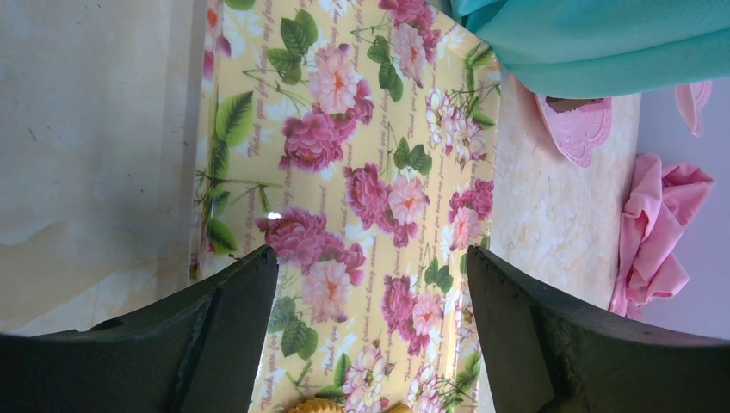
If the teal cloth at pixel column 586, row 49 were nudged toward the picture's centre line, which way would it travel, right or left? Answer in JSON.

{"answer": "left"}

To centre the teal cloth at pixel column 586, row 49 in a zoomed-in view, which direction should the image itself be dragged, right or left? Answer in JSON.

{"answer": "left"}

